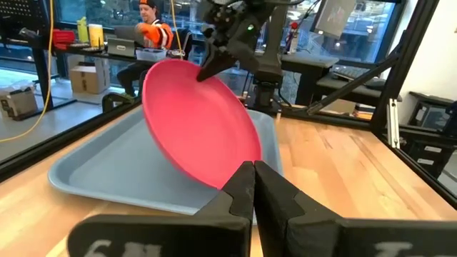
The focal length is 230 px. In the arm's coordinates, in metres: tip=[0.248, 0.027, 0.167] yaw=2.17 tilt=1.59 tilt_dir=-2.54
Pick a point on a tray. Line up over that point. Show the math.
Tray: at (107, 171)
Going straight down, the gripper lands: below the picture
Error right in the picture ≈ -0.193 m
Error up in the picture ≈ 0.242 m
Picture right, in the arm's axes = (cos(yaw), sin(yaw)) = (cos(2.17), sin(2.17)) = (-0.564, 0.826)
Picture up, in the arm's axes = (-sin(yaw), cos(yaw)) = (-0.826, -0.564)
Move = error right * picture right + error up * picture up = -0.193 * (-0.564, 0.826) + 0.242 * (-0.826, -0.564) = (-0.091, -0.296) m
New position = tip + move = (0.248, 0.027) + (-0.091, -0.296) = (0.157, -0.269) m
Distance to move = sqrt((-0.091)^2 + (-0.296)^2) = 0.310 m
Lined up already (within 0.02 m)? 0.310 >= 0.02, so no
